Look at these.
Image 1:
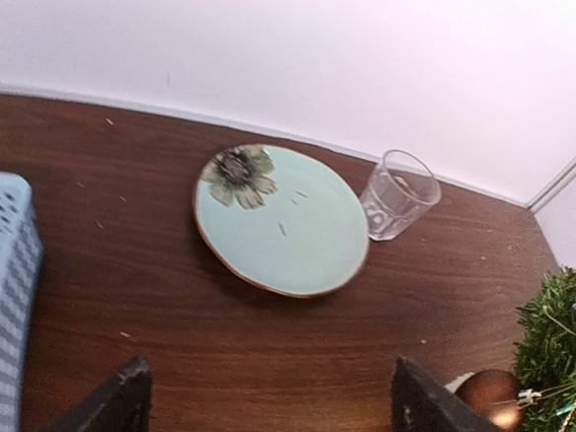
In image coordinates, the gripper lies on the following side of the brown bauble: left.
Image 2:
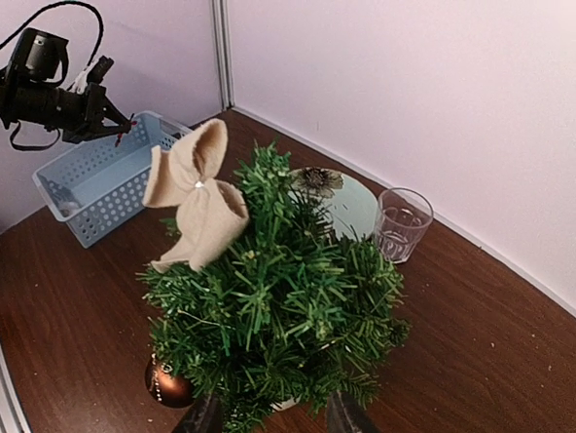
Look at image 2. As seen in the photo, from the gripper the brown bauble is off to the left.
